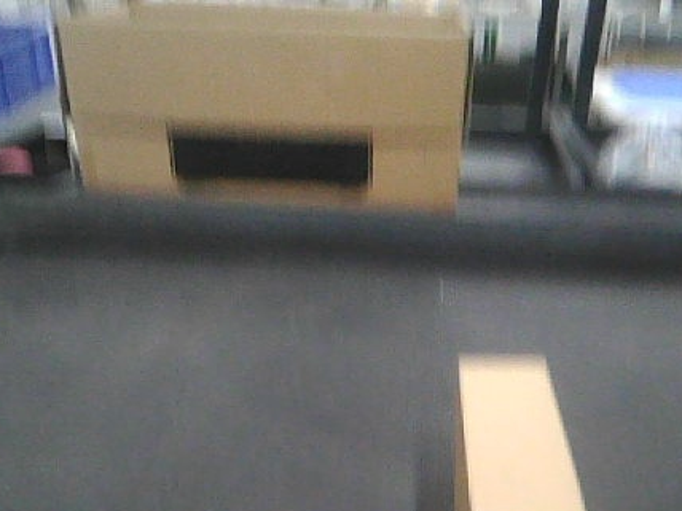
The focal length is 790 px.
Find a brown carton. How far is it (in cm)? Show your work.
Pixel: (270, 102)
Edges: (69, 98), (463, 112)
Size in pixels = sqrt((463 - 69)^2 + (112 - 98)^2) = 394 px
Actual size: about 45.8 cm
Depth = focal length * actual size / size in pixels = 790 * 45.8 / 394 = 91.8 cm
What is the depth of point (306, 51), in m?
0.897
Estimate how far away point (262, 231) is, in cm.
98.1
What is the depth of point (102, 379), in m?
0.731
